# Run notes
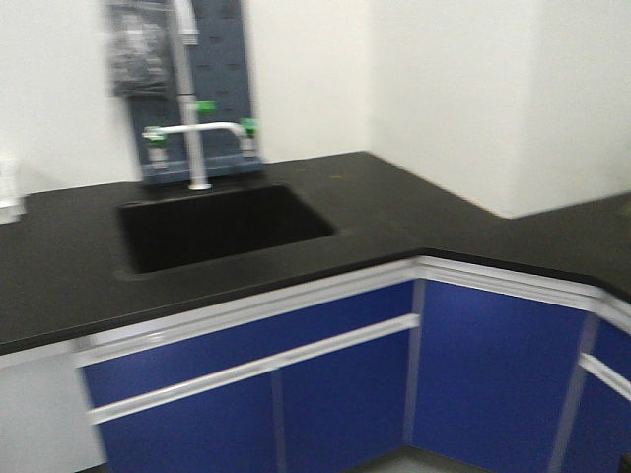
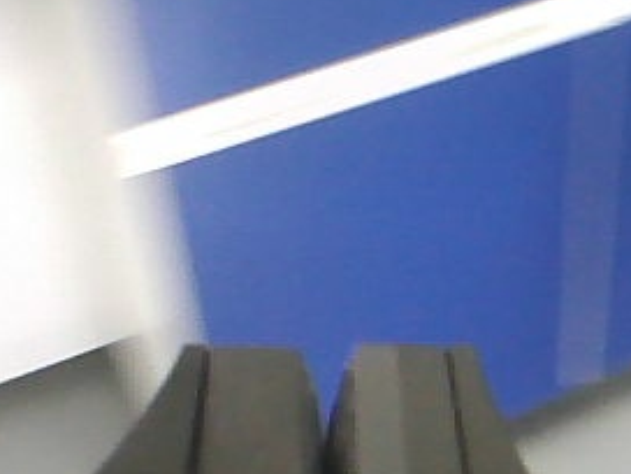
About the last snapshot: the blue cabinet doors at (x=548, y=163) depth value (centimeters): 89.6
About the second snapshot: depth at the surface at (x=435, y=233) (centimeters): 88.5
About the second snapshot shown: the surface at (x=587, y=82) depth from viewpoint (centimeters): 85.6
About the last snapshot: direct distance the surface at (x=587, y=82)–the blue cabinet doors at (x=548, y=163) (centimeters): 7.5
